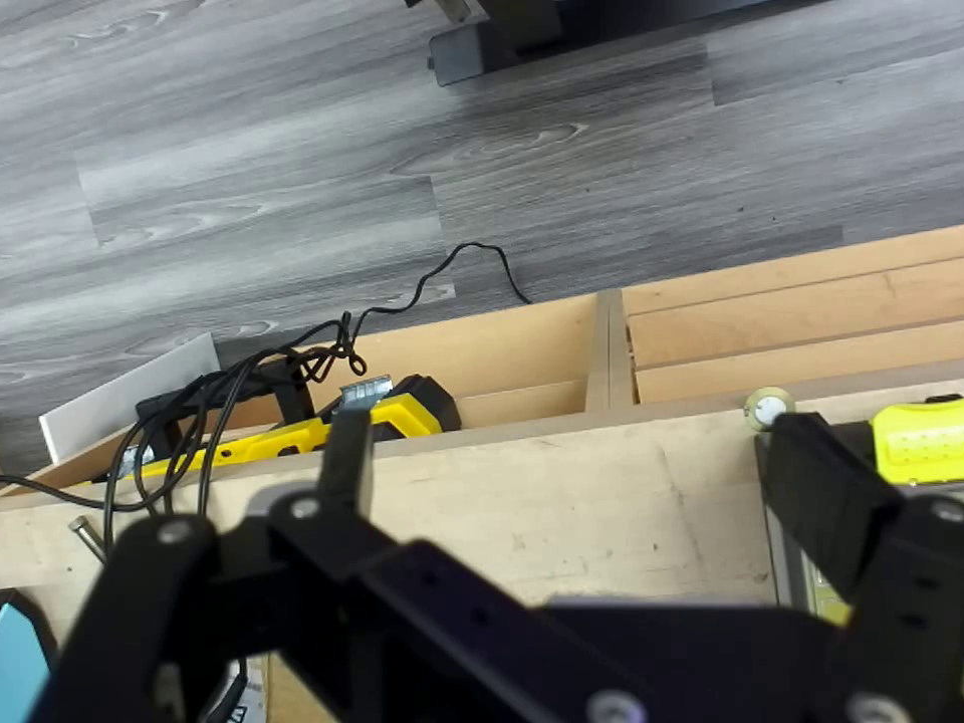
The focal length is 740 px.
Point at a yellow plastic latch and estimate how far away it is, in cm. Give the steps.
Pixel: (945, 440)
Endpoints: (940, 402), (948, 482)
Size in pixels = √((948 − 940)² + (482 − 402)²) = 80 px
Physical size ≈ 3.3 cm
Distance from the camera = focal length × physical size ÷ size in pixels = 740 × 3.3 ÷ 80 = 30.5 cm
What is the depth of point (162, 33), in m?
1.397
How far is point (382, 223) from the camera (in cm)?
137.3
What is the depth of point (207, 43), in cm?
137.9
